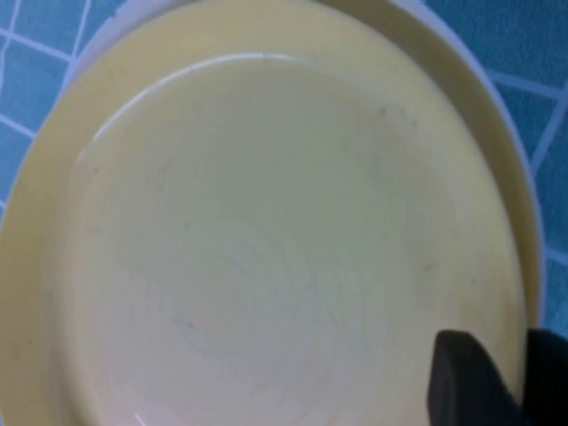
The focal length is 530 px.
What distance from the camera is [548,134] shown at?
179 millimetres

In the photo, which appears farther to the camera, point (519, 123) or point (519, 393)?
point (519, 123)

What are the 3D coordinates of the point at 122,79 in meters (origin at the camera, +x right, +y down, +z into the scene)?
(-0.056, -0.051, 0.197)

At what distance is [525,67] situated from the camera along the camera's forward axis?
7.14 inches

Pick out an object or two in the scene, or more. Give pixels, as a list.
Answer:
- yellow plate (266, 240)

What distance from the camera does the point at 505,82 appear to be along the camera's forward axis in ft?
0.607

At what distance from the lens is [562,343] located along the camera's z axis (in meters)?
0.105

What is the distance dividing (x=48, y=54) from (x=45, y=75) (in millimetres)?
12

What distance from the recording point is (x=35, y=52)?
1.031 feet

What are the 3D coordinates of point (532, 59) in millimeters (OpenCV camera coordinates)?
(85, -53, 180)

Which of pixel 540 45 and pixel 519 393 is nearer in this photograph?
pixel 519 393

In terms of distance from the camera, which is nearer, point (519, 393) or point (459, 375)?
point (459, 375)

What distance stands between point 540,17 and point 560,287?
0.294 feet

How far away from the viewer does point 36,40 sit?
31.3 centimetres

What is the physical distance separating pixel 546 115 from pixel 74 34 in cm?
24.0

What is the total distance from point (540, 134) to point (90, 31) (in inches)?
9.01

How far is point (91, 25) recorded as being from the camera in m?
0.288

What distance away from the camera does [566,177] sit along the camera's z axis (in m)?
0.176
